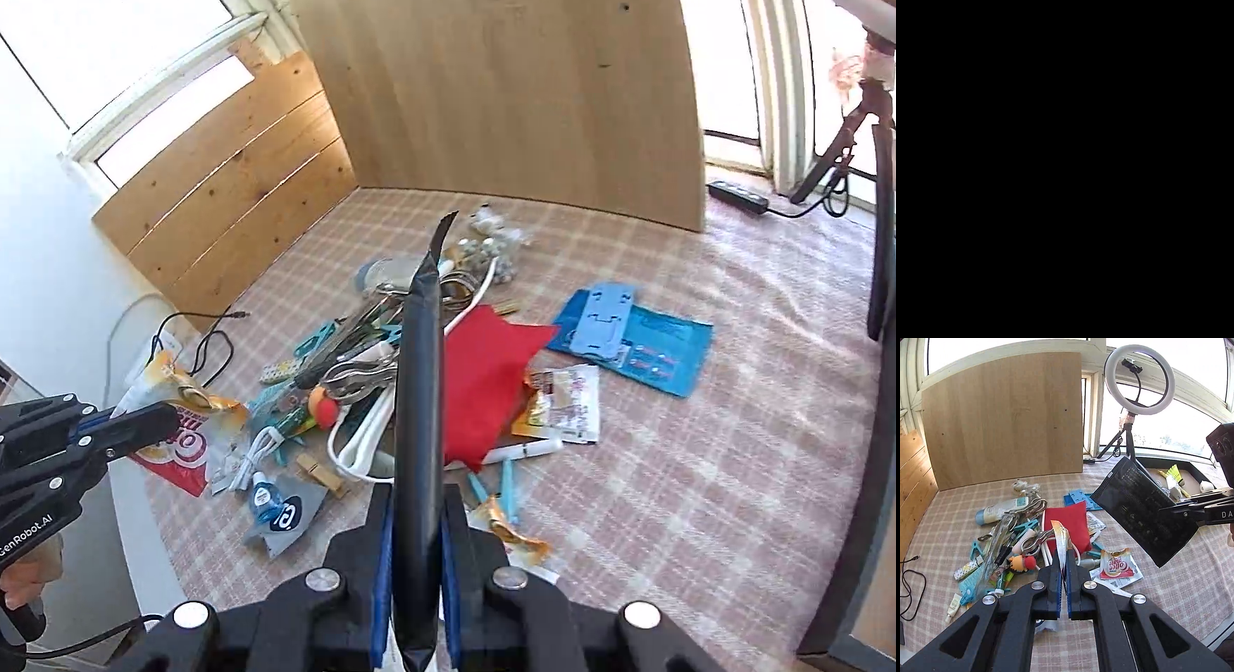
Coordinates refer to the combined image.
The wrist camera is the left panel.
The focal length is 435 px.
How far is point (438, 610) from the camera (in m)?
0.095
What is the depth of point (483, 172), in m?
0.470
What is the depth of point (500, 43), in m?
0.324
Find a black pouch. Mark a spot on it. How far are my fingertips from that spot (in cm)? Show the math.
Where the fingertips would meet: pixel (420, 501), depth ≈ 12.9 cm
Black pouch: pixel (419, 392), depth ≈ 10.9 cm
Ahead = object depth - fingertip depth = 10.9 - 12.9 = -2.0 cm
Right of the fingertips ≈ 0.0 cm
Down from the fingertips ≈ -3.4 cm
Straight-line distance = √(ahead² + right² + down²) = √((-2.0)² + 0.0² + (-3.4)²) = 3.9 cm
